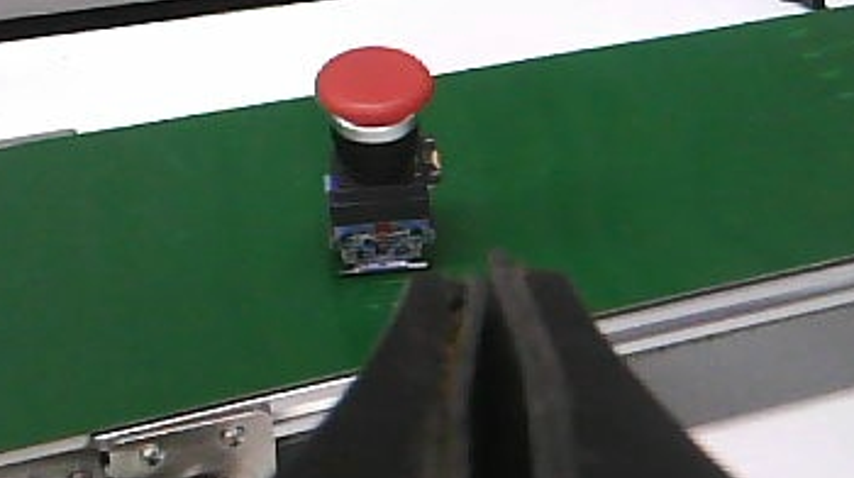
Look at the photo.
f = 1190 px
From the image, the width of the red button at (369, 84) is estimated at 0.037 meters.
